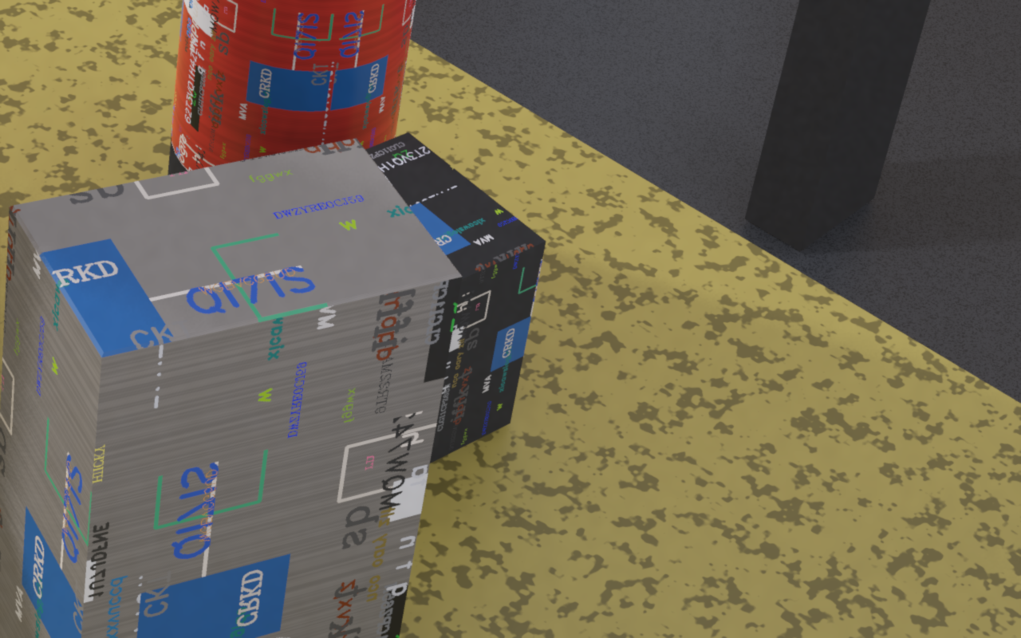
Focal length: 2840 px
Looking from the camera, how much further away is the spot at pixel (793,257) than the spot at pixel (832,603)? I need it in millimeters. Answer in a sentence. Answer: How much farther the spot at pixel (793,257) is than the spot at pixel (832,603) from the camera: 1681 millimeters.
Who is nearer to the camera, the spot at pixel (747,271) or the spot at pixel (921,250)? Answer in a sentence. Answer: In the comparison between the spot at pixel (747,271) and the spot at pixel (921,250), the closer to the camera is the spot at pixel (747,271).
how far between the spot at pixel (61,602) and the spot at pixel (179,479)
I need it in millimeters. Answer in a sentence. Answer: The distance separating the spot at pixel (61,602) and the spot at pixel (179,479) is roughly 56 millimeters.
